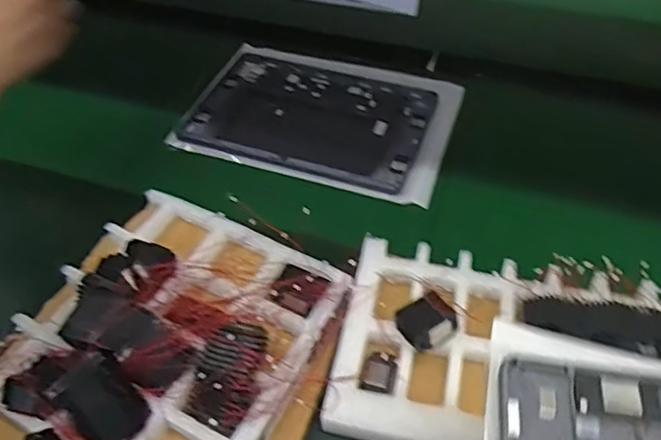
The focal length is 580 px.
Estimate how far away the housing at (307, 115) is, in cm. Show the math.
Opposite edges: (195, 103), (416, 157)
Actual size ~ 26.2 cm
Size in pixels = sqrt((416 - 195)**2 + (157 - 103)**2) = 228 px
Distance = focal length * actual size / size in pixels = 580 * 26.2 / 228 = 66.6 cm
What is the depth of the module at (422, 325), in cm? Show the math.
Opposite edges: (406, 340), (451, 306)
Actual size ~ 4.1 cm
Size in pixels = sqrt((451 - 406)**2 + (340 - 306)**2) = 56 px
Distance = focal length * actual size / size in pixels = 580 * 4.1 / 56 = 42.5 cm
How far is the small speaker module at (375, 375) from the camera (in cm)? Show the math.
Opposite edges: (383, 351), (374, 392)
Actual size ~ 3.0 cm
Size in pixels = sqrt((383 - 374)**2 + (392 - 351)**2) = 42 px
Distance = focal length * actual size / size in pixels = 580 * 3.0 / 42 = 41.4 cm
